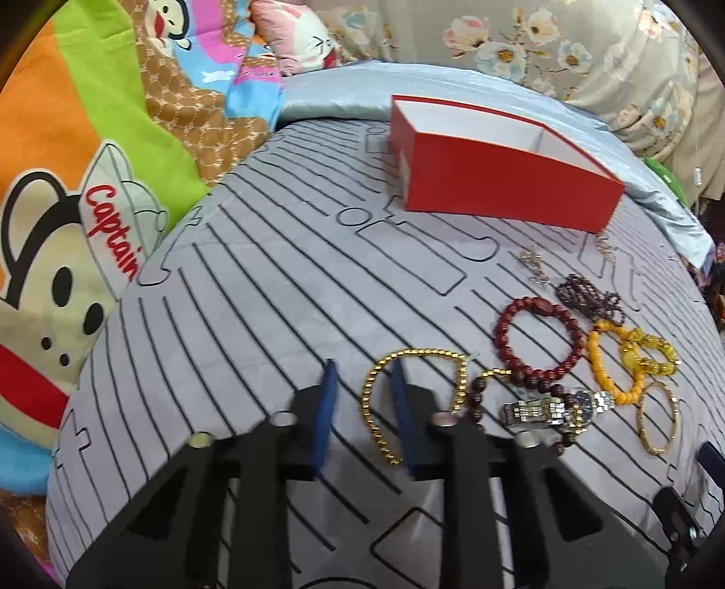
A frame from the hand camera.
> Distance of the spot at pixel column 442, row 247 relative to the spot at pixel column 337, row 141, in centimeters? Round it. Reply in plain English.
The actual distance between the spot at pixel column 337, row 141 and the spot at pixel column 442, row 247 is close to 23 cm.
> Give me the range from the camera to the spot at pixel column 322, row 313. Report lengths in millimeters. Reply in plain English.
The spot at pixel column 322, row 313 sits 148 mm from the camera.
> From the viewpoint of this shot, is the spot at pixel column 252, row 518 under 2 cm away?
No
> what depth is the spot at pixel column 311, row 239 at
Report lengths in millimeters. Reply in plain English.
Along the camera's viewing axis, the spot at pixel column 311, row 239 is 185 mm out.
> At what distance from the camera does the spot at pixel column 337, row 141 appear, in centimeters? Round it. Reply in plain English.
The spot at pixel column 337, row 141 has a depth from the camera of 32 cm.
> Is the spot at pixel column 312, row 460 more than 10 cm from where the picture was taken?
No
